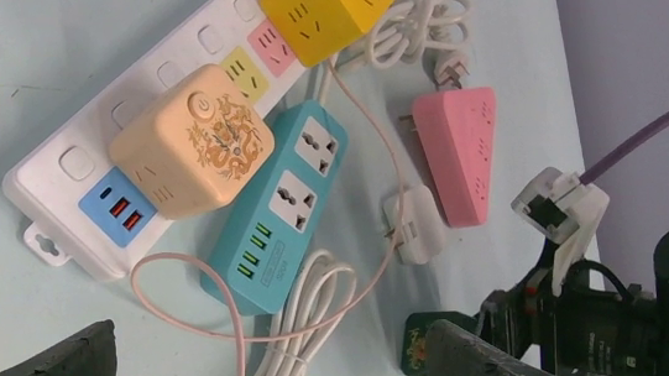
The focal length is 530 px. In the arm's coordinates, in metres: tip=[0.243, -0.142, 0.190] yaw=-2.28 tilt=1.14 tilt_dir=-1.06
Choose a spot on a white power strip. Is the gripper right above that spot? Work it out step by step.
White power strip: at (225, 36)
Going straight down, the gripper lands at: (73, 341)
Offset right in the image ≈ 0.076 m
Offset up in the image ≈ 0.196 m
Image right, in the arm's axes = (cos(yaw), sin(yaw)) = (cos(-2.28), sin(-2.28)) = (-0.651, -0.759)
Image up, in the arm's axes = (-sin(yaw), cos(yaw)) = (0.759, -0.651)
Move = offset right × image right + offset up × image up = 0.076 × (-0.651, -0.759) + 0.196 × (0.759, -0.651) = (0.099, -0.185) m
Target = tip + move = (0.243, -0.142) + (0.099, -0.185) = (0.342, -0.327) m
Length of the move = √(0.099² + (-0.185)²) = 0.210 m
Lined up (within 0.02 m)? 0.210 ≥ 0.02, so no
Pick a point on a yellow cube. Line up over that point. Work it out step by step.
Yellow cube: at (327, 4)
Going straight down, the gripper lands at: (73, 341)
Offset right in the image ≈ 0.122 m
Offset up in the image ≈ 0.211 m
Image right, in the arm's axes = (cos(yaw), sin(yaw)) = (cos(-2.28), sin(-2.28)) = (-0.651, -0.759)
Image up, in the arm's axes = (-sin(yaw), cos(yaw)) = (0.759, -0.651)
Move = offset right × image right + offset up × image up = 0.122 × (-0.651, -0.759) + 0.211 × (0.759, -0.651) = (0.081, -0.230) m
Target = tip + move = (0.243, -0.142) + (0.081, -0.230) = (0.324, -0.372) m
Length of the move = √(0.081² + (-0.230)²) = 0.244 m
Lined up before the move (within 0.02 m)? 0.244 ≥ 0.02, so no
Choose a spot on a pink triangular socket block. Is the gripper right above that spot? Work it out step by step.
Pink triangular socket block: at (454, 115)
Going straight down, the gripper lands at: (73, 341)
Offset right in the image ≈ 0.303 m
Offset up in the image ≈ 0.198 m
Image right, in the arm's axes = (cos(yaw), sin(yaw)) = (cos(-2.28), sin(-2.28)) = (-0.651, -0.759)
Image up, in the arm's axes = (-sin(yaw), cos(yaw)) = (0.759, -0.651)
Move = offset right × image right + offset up × image up = 0.303 × (-0.651, -0.759) + 0.198 × (0.759, -0.651) = (-0.047, -0.359) m
Target = tip + move = (0.243, -0.142) + (-0.047, -0.359) = (0.196, -0.501) m
Length of the move = √((-0.047)² + (-0.359)²) = 0.362 m
Lined up (within 0.02 m)? 0.362 ≥ 0.02, so no
